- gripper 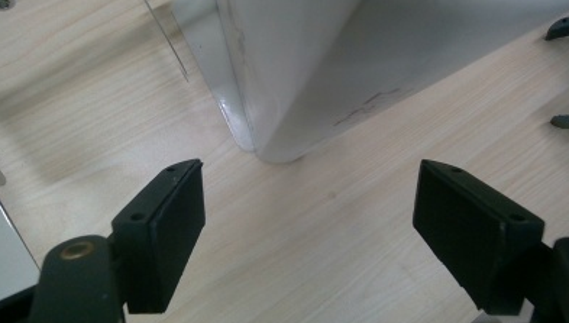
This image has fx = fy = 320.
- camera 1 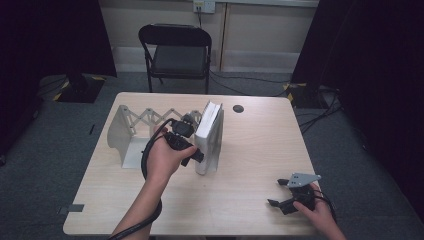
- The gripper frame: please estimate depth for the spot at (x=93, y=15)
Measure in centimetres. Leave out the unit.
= 23.3
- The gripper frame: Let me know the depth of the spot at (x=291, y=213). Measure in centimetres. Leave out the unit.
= 24.6
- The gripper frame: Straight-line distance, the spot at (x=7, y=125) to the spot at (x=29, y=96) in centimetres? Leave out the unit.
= 2.5
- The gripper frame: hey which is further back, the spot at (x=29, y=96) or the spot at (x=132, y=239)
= spot at (x=29, y=96)
